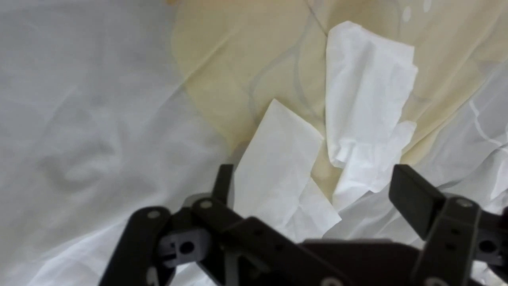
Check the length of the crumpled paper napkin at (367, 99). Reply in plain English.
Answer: Looks like 137 mm.
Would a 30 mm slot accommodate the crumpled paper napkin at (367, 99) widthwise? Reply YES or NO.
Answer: NO
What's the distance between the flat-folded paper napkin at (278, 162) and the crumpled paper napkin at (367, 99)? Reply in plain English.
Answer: Estimated: 87 mm.
